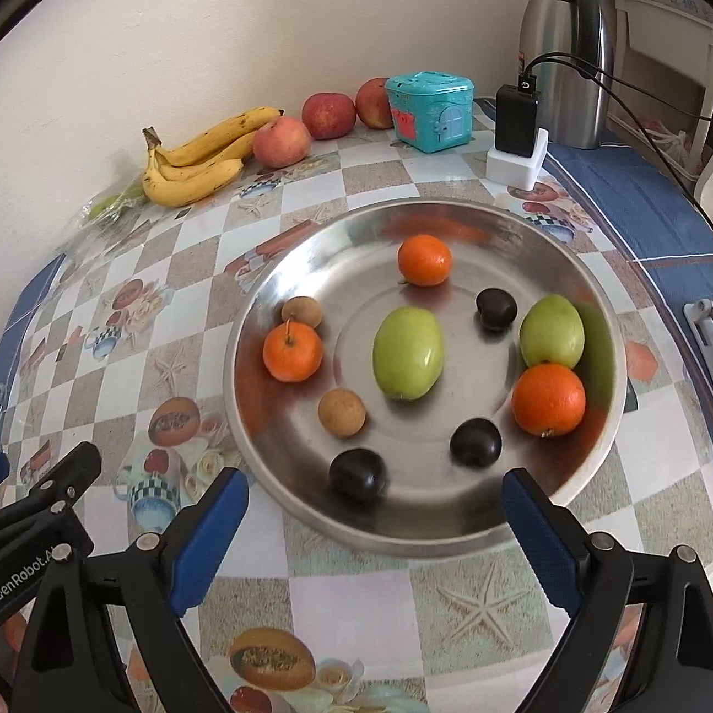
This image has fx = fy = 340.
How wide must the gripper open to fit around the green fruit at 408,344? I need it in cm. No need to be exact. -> Probably around 4cm.
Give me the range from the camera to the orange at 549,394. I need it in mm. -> About 145mm from the camera.
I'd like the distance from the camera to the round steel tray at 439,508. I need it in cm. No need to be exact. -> Estimated at 16cm.
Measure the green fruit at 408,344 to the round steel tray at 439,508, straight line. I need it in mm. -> Looks like 84mm.
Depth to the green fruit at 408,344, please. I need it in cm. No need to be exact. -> Somewhere near 17cm.
